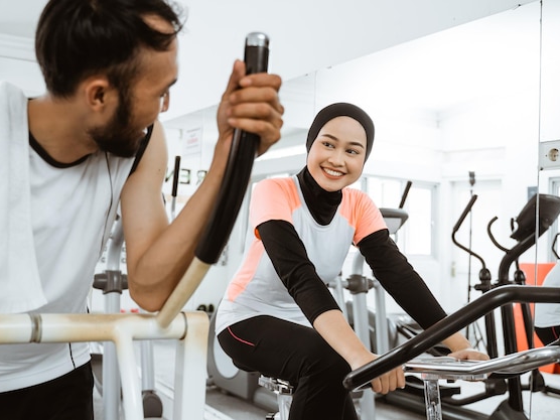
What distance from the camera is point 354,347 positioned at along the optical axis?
1.36 meters

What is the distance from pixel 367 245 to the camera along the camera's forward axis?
195 cm

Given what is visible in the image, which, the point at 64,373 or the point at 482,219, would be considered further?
the point at 482,219

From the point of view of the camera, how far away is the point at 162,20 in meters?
0.90

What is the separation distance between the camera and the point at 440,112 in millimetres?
3194

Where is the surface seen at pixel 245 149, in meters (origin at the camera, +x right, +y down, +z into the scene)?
(-0.04, -0.07, 0.67)

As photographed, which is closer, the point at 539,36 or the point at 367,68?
the point at 539,36

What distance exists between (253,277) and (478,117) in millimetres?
1679

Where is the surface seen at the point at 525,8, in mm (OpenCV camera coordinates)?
(1057, -868, 2476)

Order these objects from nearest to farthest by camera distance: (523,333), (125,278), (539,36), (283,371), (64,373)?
(64,373)
(283,371)
(539,36)
(523,333)
(125,278)

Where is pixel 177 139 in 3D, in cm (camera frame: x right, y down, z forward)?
(-104, -72, 592)

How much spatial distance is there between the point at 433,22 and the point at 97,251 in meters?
2.33

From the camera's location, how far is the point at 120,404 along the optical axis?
150 inches

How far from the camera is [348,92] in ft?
11.2

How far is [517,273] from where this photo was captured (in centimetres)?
285

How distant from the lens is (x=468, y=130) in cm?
302

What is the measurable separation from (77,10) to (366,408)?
2716 mm

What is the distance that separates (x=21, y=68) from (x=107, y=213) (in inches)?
236

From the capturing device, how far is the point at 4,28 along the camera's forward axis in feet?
19.3

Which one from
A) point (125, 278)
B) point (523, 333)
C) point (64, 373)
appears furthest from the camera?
point (125, 278)

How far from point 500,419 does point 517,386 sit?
0.58ft

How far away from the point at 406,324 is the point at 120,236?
2.17 m
